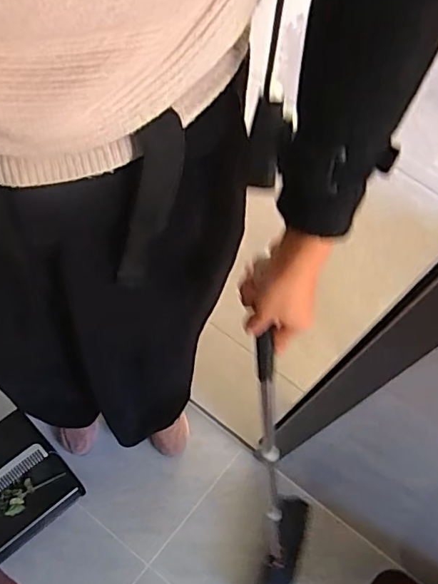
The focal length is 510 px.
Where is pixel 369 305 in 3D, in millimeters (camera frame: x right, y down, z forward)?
(418, 64, 1579)

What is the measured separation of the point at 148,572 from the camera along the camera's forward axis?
3.489ft

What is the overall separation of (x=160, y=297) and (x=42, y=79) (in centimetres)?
40.6

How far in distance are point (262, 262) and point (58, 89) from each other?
27.4 cm

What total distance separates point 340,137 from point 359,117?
0.055 feet

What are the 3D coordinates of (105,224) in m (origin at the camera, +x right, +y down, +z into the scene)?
(-0.104, -0.054, 0.474)

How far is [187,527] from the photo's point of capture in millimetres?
1140

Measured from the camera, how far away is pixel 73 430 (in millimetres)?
1180

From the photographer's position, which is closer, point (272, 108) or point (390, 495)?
point (272, 108)

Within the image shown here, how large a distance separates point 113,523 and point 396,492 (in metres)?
0.627

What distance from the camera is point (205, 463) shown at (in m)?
1.226

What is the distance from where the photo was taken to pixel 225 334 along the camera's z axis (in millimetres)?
1340

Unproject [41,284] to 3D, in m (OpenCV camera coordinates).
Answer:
(-0.189, -0.004, 0.533)

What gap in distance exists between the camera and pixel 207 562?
109.6 centimetres

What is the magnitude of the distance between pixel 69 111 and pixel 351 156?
0.214 meters

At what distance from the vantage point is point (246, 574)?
3.560ft

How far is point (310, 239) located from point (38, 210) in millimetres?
227

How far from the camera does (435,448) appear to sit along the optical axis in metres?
0.790

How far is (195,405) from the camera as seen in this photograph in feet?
4.184
